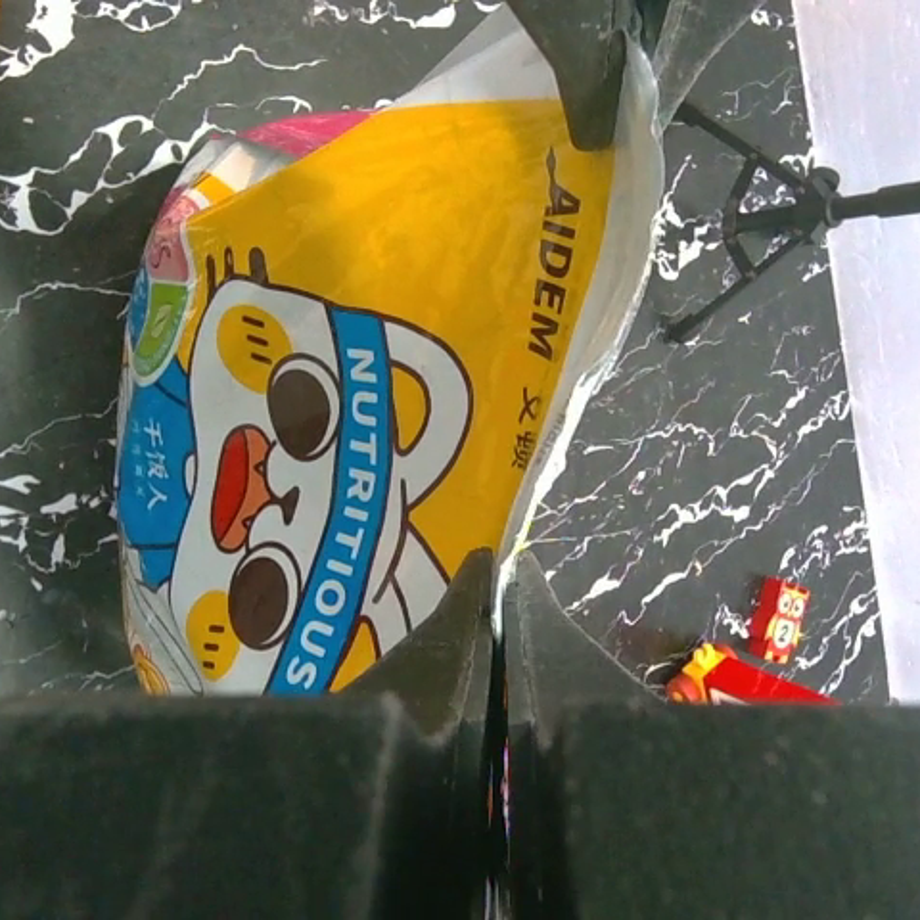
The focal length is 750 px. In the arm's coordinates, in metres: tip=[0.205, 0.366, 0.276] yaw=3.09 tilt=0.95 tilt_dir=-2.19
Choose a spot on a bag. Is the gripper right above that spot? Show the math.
Bag: at (386, 298)
Going straight down, the gripper lands at: (178, 461)
Error right in the picture ≈ -0.010 m (as if seen from straight overhead; perspective puts the point's pixel right of the landing spot)
Error up in the picture ≈ 0.055 m
Picture right, in the arm's axes = (cos(yaw), sin(yaw)) = (cos(3.09), sin(3.09)) = (-0.999, 0.052)
Picture up, in the arm's axes = (-sin(yaw), cos(yaw)) = (-0.052, -0.999)
Move = error right · picture right + error up · picture up = -0.010 · (-0.999, 0.052) + 0.055 · (-0.052, -0.999) = (0.007, -0.055) m
New position = tip + move = (0.205, 0.366) + (0.007, -0.055) = (0.212, 0.311) m
Distance to move = √(0.007² + (-0.055)²) = 0.055 m
Lined up (within 0.02 m)? 0.055 ≥ 0.02, so no
